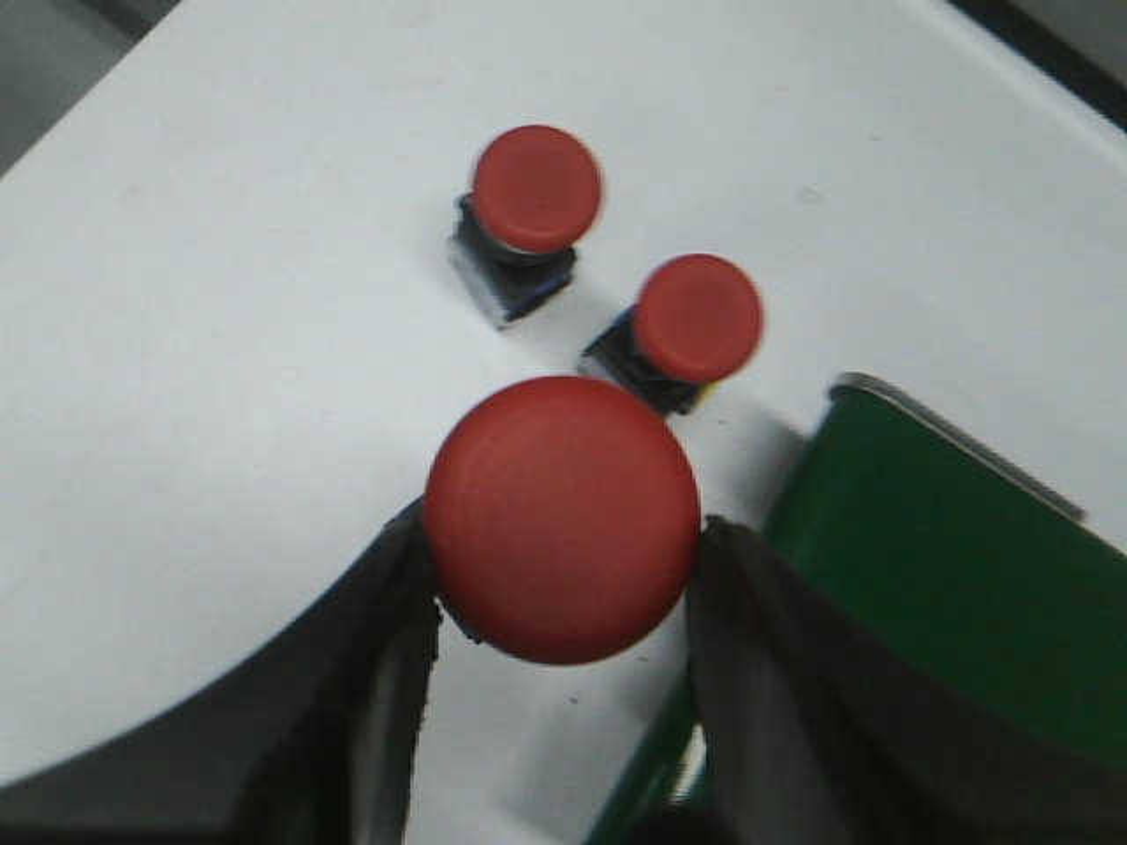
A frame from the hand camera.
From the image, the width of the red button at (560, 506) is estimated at 1.5 inches.
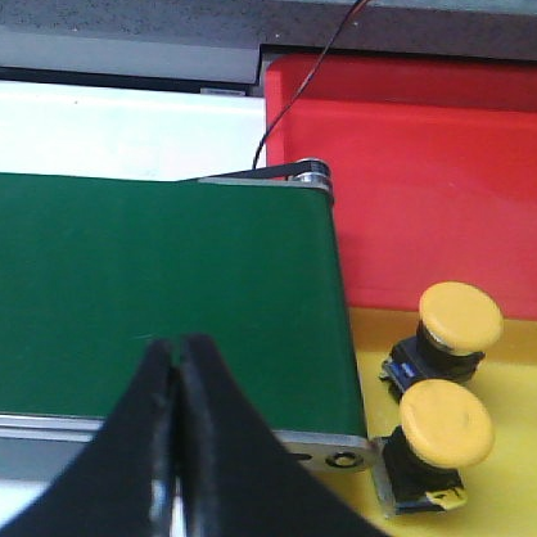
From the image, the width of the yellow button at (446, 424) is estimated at 1.4 inches.
